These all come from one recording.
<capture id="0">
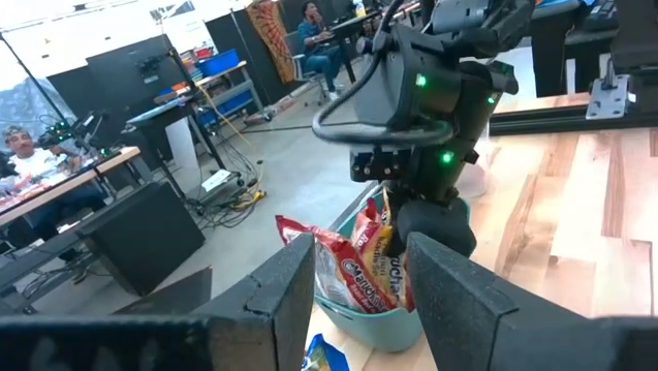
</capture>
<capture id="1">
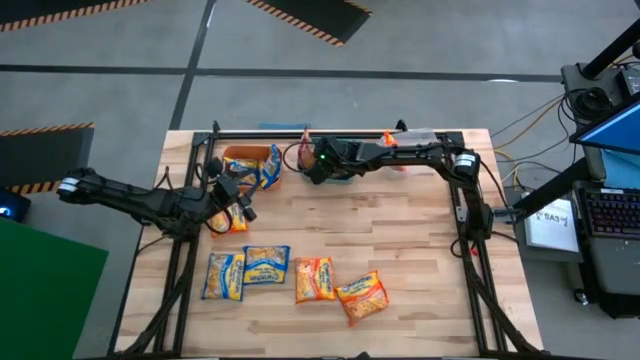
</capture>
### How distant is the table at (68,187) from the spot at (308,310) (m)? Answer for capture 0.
Approximately 2.75 m.

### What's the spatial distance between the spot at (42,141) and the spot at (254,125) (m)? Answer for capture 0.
Approximately 3.06 m.

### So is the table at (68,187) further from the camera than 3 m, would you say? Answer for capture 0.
No.

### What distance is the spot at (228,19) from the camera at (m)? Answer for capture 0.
Approximately 4.96 m.

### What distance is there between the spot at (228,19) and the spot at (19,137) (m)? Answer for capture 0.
Approximately 3.21 m.

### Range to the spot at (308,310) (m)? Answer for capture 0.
Approximately 0.09 m.

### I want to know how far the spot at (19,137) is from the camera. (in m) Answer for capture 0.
Approximately 2.74 m.

